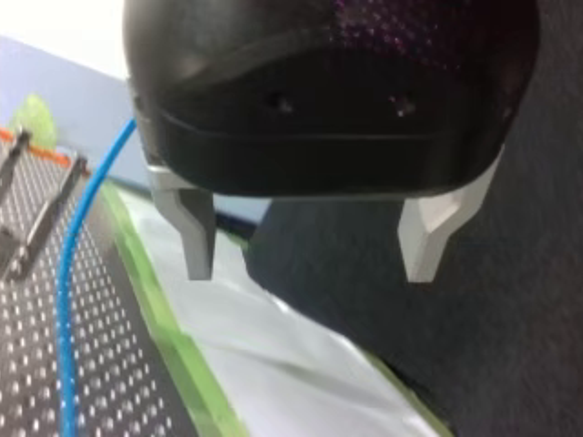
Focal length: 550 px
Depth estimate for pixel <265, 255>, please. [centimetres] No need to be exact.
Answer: 96 centimetres.
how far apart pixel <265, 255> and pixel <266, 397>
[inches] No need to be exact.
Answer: 18 inches.
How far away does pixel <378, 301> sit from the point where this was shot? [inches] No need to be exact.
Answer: 34 inches.
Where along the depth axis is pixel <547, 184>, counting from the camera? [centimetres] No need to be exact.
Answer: 74 centimetres.
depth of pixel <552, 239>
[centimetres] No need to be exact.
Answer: 70 centimetres.
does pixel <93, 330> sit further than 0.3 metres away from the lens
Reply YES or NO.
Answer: YES.
